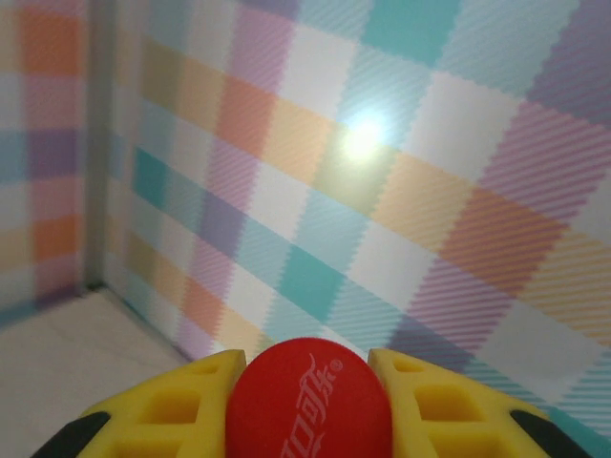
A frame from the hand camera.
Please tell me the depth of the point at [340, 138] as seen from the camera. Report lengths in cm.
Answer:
44.3
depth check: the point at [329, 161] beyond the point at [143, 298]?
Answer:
nope
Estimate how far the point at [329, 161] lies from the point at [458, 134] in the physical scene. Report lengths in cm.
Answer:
15.0
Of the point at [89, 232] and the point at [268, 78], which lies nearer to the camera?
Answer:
point at [268, 78]
